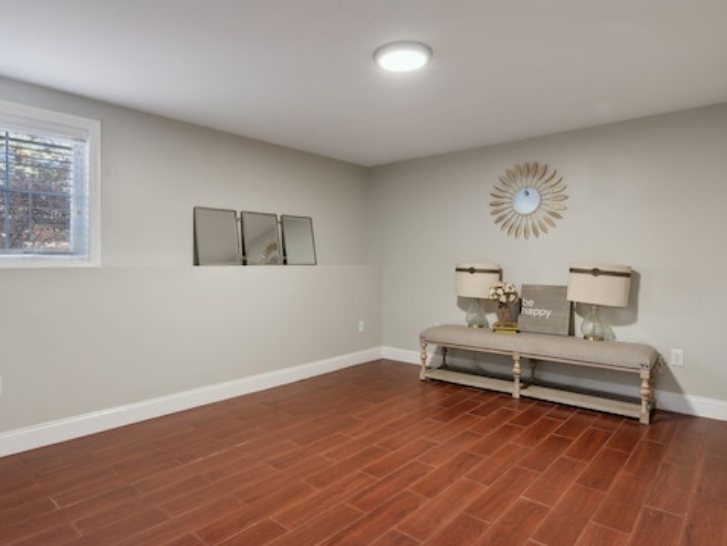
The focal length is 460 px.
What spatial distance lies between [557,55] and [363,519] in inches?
101

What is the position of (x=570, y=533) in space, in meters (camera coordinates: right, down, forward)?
(0.89, 1.12, 2.05)

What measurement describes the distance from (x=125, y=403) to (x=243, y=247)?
158cm

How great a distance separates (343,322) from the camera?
16.5 ft

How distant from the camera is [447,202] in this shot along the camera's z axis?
16.1 ft

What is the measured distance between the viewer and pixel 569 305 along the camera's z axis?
410cm

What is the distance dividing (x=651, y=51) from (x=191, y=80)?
2.63 m

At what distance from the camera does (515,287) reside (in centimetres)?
440

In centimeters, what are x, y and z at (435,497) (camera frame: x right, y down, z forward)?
(35, 111, 231)

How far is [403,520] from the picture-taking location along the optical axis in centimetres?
210

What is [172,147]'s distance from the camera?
3.60m

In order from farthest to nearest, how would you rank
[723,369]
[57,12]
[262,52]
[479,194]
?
[479,194] → [723,369] → [262,52] → [57,12]

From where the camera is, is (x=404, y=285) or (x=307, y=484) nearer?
(x=307, y=484)

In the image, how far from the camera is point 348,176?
210 inches

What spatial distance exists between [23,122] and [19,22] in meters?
0.95

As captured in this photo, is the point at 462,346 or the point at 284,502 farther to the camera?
the point at 462,346

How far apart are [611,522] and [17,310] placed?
133 inches

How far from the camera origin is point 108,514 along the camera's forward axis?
82.0 inches

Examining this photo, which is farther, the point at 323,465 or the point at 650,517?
the point at 323,465

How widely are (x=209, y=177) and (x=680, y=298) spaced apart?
386 centimetres

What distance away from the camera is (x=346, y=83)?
292 cm

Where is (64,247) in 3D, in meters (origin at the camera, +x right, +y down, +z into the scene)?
(-2.04, -0.17, 3.06)

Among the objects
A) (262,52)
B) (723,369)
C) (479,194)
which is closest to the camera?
(262,52)
